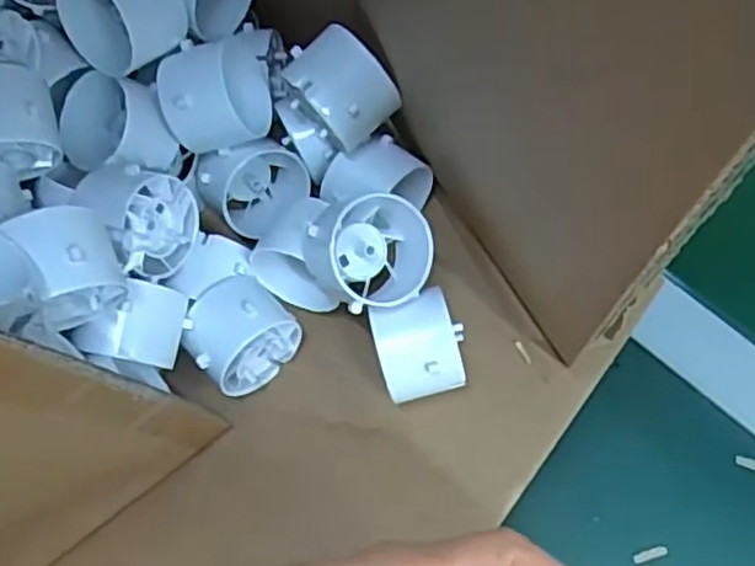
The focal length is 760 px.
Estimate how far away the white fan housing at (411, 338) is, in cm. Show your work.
Edges: (428, 287), (455, 389)
Physical size ≈ 5.0 cm
Size in the image = sqrt((455 - 428)^2 + (389 - 287)^2) = 106 px
Distance from the camera = focal length * physical size / size in the image = 760 * 5.0 / 106 = 35.8 cm
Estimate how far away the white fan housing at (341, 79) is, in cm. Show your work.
Edges: (309, 44), (378, 126)
Physical size ≈ 5.1 cm
Size in the image = sqrt((378 - 309)^2 + (126 - 44)^2) = 107 px
Distance from the camera = focal length * physical size / size in the image = 760 * 5.1 / 107 = 36.2 cm
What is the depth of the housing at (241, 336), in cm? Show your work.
Edges: (199, 296), (277, 374)
Physical size ≈ 5.4 cm
Size in the image = sqrt((277 - 199)^2 + (374 - 296)^2) = 110 px
Distance from the camera = focal length * physical size / size in the image = 760 * 5.4 / 110 = 37.3 cm
